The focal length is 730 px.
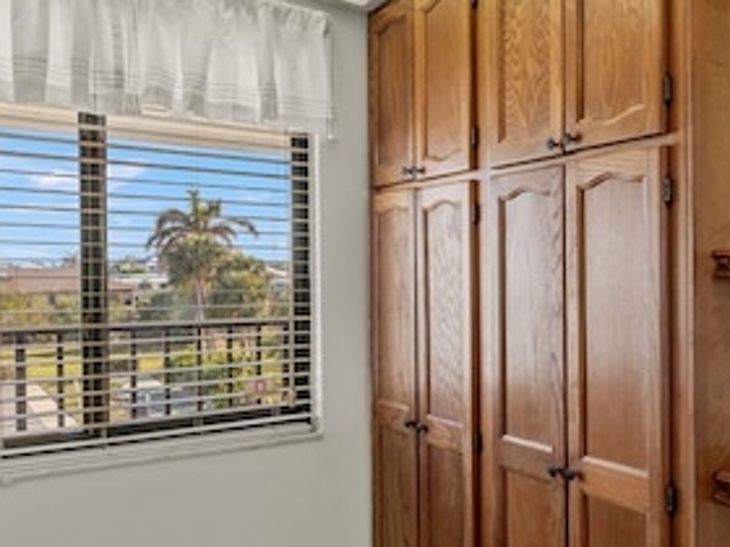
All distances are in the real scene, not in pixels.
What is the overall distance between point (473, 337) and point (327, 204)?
0.81m

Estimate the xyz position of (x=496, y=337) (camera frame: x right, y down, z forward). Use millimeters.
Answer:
(394, 185, 2088)

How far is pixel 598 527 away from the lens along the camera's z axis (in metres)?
1.78

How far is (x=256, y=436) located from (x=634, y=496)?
4.40ft

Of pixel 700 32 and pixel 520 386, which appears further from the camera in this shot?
pixel 520 386

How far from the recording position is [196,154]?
2497mm

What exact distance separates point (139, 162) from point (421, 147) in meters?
0.90

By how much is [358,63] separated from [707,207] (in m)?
1.56

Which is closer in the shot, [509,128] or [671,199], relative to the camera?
[671,199]

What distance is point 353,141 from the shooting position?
8.91 feet

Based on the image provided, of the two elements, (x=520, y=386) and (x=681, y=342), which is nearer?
(x=681, y=342)

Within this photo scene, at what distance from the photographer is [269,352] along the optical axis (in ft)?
8.68

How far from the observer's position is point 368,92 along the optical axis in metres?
2.74

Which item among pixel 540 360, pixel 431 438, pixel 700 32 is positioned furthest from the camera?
pixel 431 438

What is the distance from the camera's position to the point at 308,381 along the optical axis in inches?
107

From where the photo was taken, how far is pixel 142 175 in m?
2.42

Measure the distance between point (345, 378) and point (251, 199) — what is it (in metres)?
0.74

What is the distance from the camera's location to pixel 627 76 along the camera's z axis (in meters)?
1.67

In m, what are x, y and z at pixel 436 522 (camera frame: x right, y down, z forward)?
(0.25, 0.82, 2.40)

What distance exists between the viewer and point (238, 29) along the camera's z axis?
246 centimetres

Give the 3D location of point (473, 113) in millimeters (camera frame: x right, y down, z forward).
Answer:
(341, -493, 2186)

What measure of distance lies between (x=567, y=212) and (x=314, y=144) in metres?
1.15

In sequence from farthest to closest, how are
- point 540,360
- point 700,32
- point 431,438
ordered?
1. point 431,438
2. point 540,360
3. point 700,32
